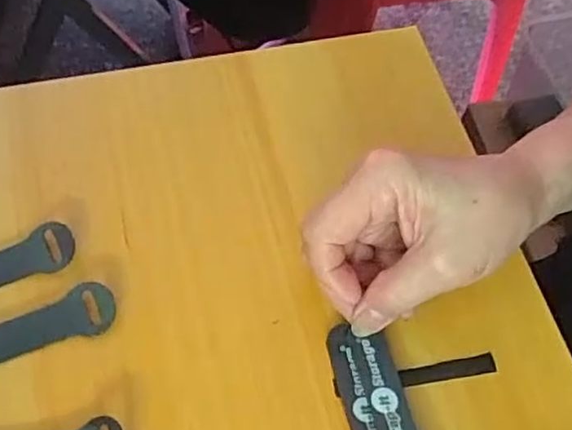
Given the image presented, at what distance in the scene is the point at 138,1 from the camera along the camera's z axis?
1222 millimetres

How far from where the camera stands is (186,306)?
0.327 m

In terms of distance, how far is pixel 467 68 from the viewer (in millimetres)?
1221

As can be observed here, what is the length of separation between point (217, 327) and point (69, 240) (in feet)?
0.306

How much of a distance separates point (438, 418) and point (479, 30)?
45.25 inches

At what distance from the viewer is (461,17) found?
1312mm

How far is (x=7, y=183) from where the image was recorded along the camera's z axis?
1.163 feet

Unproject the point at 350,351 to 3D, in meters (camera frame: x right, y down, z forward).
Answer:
(0.032, 0.070, 0.319)

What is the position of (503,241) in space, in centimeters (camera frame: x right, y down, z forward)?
(9.6, 1.3, 28.8)

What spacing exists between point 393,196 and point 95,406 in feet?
0.564

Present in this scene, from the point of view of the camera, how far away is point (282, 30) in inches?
35.95

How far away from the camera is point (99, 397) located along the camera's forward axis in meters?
0.297

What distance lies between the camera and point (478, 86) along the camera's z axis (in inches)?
39.60

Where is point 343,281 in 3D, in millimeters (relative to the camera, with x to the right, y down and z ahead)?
(26, 33, 301)

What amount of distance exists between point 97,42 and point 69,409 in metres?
0.961

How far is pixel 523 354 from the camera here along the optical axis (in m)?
0.333
